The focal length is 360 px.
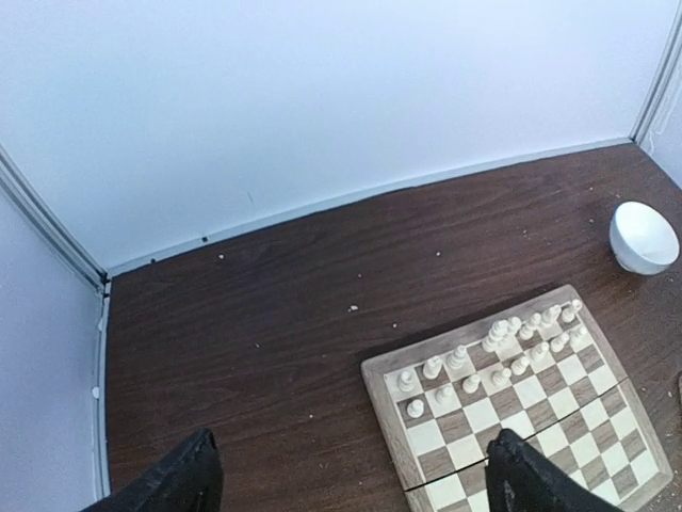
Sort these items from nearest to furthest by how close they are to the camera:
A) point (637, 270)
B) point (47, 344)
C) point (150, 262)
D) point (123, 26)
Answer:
point (123, 26) < point (47, 344) < point (637, 270) < point (150, 262)

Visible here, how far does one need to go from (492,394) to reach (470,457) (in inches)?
2.77

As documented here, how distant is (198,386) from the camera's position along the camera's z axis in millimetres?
393

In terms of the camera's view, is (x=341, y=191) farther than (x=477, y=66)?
Yes

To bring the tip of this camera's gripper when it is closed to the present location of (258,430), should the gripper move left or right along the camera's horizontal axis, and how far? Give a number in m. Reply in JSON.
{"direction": "left", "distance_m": 0.103}

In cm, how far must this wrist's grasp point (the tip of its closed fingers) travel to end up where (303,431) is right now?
29.6

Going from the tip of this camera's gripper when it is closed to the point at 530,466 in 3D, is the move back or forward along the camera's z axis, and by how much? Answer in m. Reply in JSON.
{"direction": "back", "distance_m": 0.025}

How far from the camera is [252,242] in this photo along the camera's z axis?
0.517 meters

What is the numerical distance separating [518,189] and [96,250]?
2.320 feet

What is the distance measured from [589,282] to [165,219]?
63.1 centimetres

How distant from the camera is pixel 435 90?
464mm

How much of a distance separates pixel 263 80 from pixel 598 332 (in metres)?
0.510

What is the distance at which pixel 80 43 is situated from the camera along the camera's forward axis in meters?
0.264

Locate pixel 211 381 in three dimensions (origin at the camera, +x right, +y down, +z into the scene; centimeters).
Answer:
(-16.8, 13.8, 39.7)

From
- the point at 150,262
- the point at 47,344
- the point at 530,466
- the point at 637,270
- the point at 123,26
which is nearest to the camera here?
the point at 530,466

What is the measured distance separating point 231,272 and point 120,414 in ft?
0.824

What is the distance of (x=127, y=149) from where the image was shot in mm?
391

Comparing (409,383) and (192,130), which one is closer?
(409,383)

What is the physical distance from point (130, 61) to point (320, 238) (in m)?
0.346

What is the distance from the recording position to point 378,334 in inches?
16.48

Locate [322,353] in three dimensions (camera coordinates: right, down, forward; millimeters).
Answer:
(-33, 101, 409)

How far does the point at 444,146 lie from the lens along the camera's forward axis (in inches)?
21.67

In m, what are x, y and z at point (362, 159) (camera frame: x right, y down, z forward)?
(0.018, -0.162, 0.530)

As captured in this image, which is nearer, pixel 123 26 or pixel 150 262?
pixel 123 26

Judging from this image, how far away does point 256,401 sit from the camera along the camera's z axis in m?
0.380

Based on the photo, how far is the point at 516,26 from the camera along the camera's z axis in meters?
0.400

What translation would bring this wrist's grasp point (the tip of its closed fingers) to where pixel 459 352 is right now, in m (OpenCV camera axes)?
(0.104, 0.030, 0.236)
